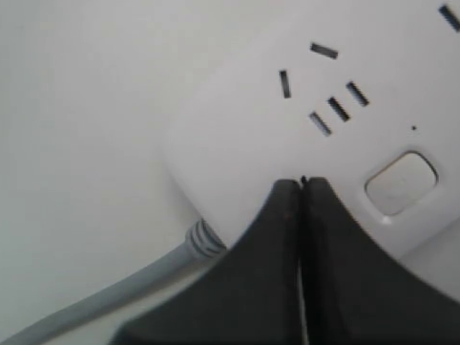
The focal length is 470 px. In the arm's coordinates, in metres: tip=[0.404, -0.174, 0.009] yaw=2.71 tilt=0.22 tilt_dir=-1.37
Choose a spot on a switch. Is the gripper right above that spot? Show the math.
Switch: pixel (408, 179)
Going straight down, the gripper lands at: (315, 193)
Error right in the image ≈ 0.026 m
Error up in the image ≈ 0.014 m
Image right, in the arm's axes = (cos(yaw), sin(yaw)) = (cos(2.71), sin(2.71)) = (-0.908, 0.418)
Image up, in the arm's axes = (-sin(yaw), cos(yaw)) = (-0.418, -0.908)
Move = error right * image right + error up * image up = 0.026 * (-0.908, 0.418) + 0.014 * (-0.418, -0.908) = (-0.029, -0.002) m
New position = tip + move = (0.404, -0.174) + (-0.029, -0.002) = (0.375, -0.176) m
Distance to move = sqrt((-0.029)^2 + (-0.002)^2) = 0.029 m
Lined up (within 0.02 m)? 0.029 >= 0.02, so no
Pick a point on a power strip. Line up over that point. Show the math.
Power strip: pixel (447, 66)
Going straight down, the gripper lands at: (315, 193)
Error right in the image ≈ 0.033 m
Error up in the image ≈ 0.043 m
Image right, in the arm's axes = (cos(yaw), sin(yaw)) = (cos(2.71), sin(2.71)) = (-0.908, 0.418)
Image up, in the arm's axes = (-sin(yaw), cos(yaw)) = (-0.418, -0.908)
Move = error right * image right + error up * image up = 0.033 * (-0.908, 0.418) + 0.043 * (-0.418, -0.908) = (-0.048, -0.025) m
New position = tip + move = (0.404, -0.174) + (-0.048, -0.025) = (0.356, -0.199) m
Distance to move = sqrt((-0.048)^2 + (-0.025)^2) = 0.054 m
Already lined up (within 0.02 m)? 0.054 >= 0.02, so no
